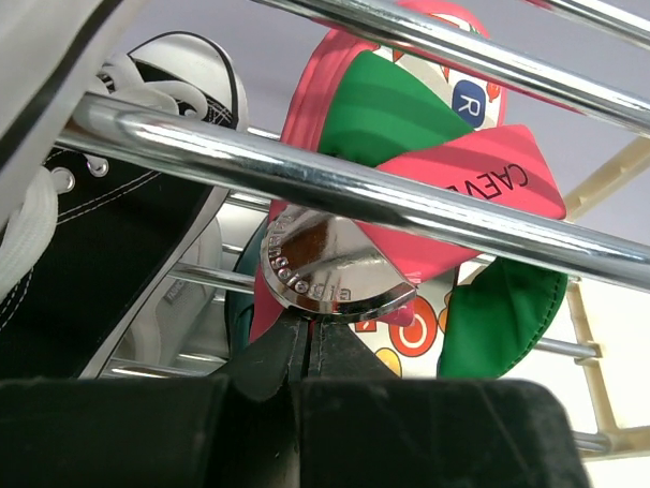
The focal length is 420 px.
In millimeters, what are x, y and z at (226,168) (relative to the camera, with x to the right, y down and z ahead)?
(-16, -12, 70)

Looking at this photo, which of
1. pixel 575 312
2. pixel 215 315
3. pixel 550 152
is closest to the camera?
pixel 575 312

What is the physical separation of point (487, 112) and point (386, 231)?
0.110m

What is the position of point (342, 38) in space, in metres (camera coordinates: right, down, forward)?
(0.007, -0.079, 0.161)

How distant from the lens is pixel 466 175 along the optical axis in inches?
5.37

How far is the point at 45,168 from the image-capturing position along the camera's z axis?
0.470ft

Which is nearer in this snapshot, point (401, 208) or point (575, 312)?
point (401, 208)

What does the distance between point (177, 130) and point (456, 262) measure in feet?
0.288

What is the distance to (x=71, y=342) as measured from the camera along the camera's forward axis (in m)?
0.156

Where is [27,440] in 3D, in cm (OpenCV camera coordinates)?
(-2.2, 1.4, 3.1)

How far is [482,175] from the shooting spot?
13.8 cm

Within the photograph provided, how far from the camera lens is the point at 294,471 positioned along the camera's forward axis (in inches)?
2.54

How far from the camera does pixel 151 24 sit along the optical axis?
16.08 inches

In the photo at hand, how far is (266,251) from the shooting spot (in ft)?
0.411

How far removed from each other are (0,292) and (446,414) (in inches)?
6.10

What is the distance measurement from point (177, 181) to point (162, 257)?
1.58 inches

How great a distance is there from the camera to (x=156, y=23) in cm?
40.9

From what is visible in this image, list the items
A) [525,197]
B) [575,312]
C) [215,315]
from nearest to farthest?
1. [525,197]
2. [575,312]
3. [215,315]

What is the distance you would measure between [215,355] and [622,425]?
1.005 feet

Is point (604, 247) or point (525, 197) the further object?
point (525, 197)

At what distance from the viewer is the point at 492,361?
0.169 meters

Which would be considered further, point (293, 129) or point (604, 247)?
point (293, 129)

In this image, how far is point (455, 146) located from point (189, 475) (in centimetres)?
13.2
